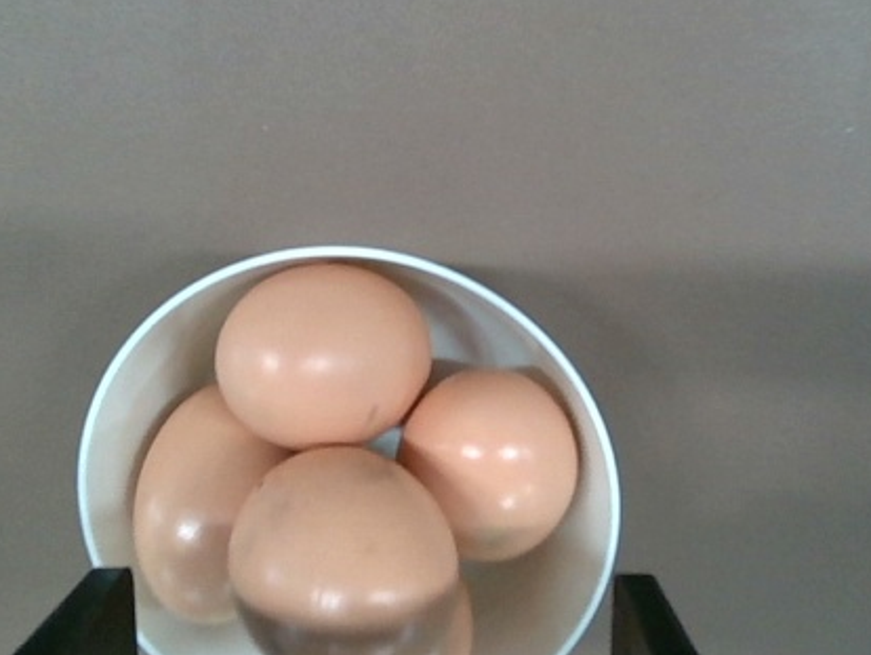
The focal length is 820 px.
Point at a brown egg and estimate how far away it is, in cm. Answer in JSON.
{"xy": [325, 348], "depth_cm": 16.3}
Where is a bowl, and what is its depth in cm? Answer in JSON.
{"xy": [535, 601], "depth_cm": 18.9}
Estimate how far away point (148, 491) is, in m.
0.180
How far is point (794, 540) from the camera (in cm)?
22.1
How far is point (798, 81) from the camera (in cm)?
19.5
